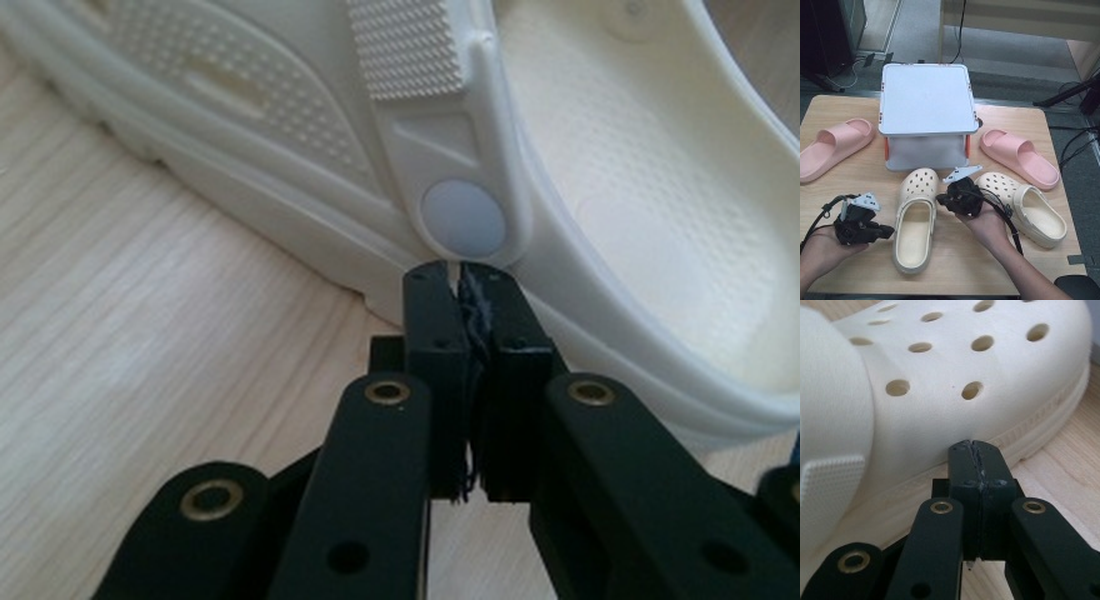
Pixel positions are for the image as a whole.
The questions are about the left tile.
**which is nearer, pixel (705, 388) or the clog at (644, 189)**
Pixel (705, 388) is nearer the lens.

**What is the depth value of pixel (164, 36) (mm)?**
Around 115 mm.

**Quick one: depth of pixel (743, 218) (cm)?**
16.7 cm.

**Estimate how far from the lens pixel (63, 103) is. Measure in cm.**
About 13.6 cm.

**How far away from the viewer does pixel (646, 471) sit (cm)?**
Approximately 5.9 cm.

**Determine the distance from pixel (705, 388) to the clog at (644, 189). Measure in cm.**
Looks like 8.7 cm.

